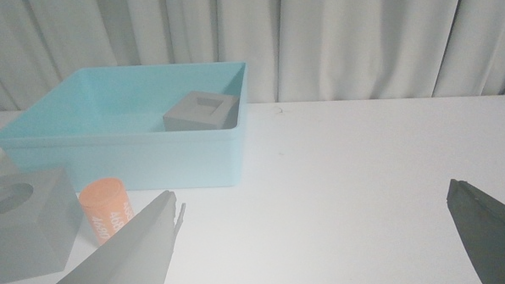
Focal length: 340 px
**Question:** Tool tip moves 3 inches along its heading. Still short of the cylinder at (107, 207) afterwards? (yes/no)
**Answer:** Yes.

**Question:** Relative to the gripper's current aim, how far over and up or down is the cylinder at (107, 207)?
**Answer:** 7.2 inches to the left / 7.5 inches down.

